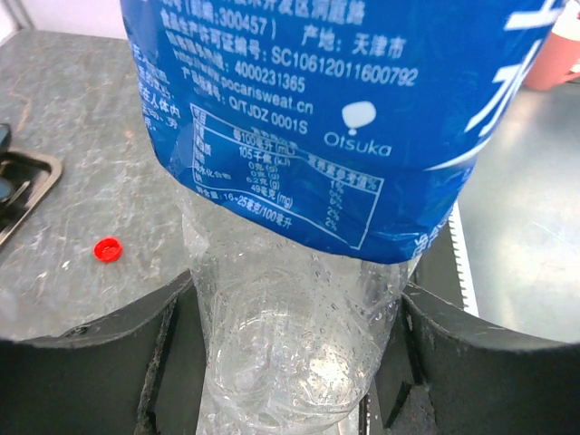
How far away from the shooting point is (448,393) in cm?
6.8

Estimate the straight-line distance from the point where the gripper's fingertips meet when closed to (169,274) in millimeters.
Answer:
308

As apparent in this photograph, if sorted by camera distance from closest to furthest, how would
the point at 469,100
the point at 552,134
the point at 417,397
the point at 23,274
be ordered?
the point at 469,100 < the point at 417,397 < the point at 23,274 < the point at 552,134

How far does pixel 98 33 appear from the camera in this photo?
74.0cm

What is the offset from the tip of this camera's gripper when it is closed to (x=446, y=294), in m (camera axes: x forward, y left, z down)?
(0.265, -0.179, 0.071)

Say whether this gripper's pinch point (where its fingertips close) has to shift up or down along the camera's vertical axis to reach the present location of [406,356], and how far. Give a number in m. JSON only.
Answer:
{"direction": "down", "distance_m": 0.018}

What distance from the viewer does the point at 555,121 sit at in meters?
0.614

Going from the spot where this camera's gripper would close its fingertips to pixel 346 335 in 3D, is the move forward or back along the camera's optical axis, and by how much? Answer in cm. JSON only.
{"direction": "back", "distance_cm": 4.9}

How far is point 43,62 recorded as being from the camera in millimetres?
652

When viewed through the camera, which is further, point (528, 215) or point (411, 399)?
point (528, 215)

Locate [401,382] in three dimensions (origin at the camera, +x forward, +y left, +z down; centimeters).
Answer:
(9.8, -2.9, 4.5)

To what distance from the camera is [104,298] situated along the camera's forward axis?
39.5 cm

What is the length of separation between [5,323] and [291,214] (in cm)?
45.2

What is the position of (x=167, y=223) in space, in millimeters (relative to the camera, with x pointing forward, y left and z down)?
(457, 165, 6)

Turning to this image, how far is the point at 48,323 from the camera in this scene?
14.80 inches

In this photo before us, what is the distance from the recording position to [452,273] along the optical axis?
1.416 ft

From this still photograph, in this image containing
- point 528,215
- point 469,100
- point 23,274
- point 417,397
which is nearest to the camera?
point 469,100

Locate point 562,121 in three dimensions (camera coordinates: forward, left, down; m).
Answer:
(0.615, -0.468, -0.170)

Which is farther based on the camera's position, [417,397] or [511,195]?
[511,195]

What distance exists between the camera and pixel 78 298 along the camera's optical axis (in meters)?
0.394

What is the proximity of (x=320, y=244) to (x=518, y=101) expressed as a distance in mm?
742

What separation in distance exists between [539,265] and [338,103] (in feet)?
1.660

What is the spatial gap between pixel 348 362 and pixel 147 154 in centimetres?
50.3

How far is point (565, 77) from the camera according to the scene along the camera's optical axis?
0.645 metres

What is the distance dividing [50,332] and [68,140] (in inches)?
11.98

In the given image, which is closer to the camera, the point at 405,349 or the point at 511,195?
the point at 405,349

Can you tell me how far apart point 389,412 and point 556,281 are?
436 mm
